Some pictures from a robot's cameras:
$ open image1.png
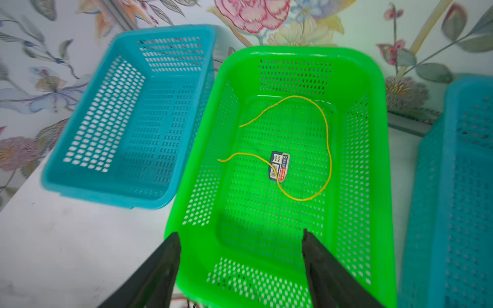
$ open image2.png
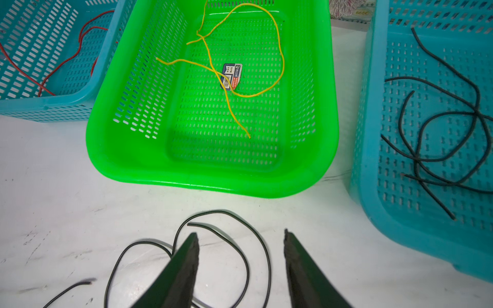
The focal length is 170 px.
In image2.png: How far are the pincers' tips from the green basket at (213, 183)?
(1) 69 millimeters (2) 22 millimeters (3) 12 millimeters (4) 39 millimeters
1

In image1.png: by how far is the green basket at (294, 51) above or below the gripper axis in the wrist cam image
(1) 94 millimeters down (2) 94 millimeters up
2

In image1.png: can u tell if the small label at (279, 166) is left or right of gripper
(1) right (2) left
1

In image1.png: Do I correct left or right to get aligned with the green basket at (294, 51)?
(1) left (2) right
2

